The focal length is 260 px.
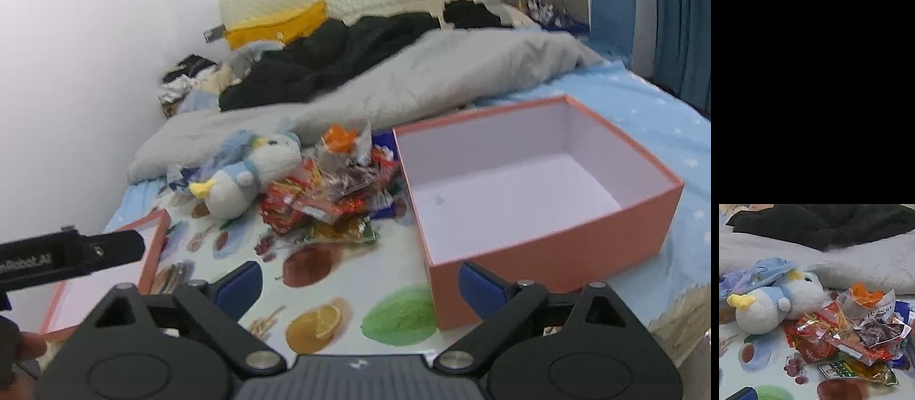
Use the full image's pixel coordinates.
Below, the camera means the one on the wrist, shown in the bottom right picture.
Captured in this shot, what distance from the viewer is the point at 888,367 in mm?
489

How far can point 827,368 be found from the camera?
509 millimetres

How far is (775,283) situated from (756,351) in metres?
0.16

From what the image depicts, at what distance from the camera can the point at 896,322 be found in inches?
23.03

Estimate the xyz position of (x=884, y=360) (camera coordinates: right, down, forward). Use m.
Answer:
(0.130, 0.111, 0.489)

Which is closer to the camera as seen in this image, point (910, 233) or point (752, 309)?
point (752, 309)

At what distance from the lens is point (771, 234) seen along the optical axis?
90.2 centimetres

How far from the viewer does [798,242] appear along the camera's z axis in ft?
2.88

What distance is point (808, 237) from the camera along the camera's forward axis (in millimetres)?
864

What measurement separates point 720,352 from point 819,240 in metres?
0.49

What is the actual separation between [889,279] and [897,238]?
275 mm

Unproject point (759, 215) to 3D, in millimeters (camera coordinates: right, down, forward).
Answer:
(-216, -324, 931)

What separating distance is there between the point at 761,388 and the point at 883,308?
0.32 meters

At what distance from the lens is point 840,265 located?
757mm

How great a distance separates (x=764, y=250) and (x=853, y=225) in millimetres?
366

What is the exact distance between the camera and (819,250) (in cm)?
84.3

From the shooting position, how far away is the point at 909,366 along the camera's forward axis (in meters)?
0.53

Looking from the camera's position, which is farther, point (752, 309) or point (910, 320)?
point (910, 320)

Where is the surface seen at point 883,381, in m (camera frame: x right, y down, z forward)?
(0.124, 0.147, 0.465)

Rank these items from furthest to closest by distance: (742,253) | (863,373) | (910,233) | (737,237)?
(910,233) → (737,237) → (742,253) → (863,373)

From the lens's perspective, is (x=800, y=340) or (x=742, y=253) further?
(x=742, y=253)

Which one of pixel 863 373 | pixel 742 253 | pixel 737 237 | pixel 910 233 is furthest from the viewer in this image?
pixel 910 233

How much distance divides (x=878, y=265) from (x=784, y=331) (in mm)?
380
